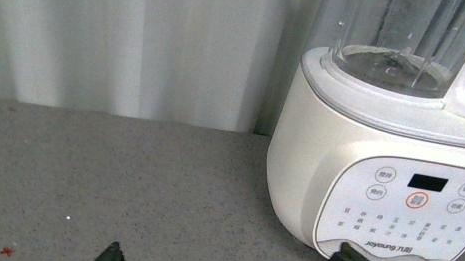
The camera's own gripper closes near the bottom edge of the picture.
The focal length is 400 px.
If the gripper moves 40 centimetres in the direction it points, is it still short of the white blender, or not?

Nope.

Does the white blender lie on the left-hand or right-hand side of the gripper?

Right.

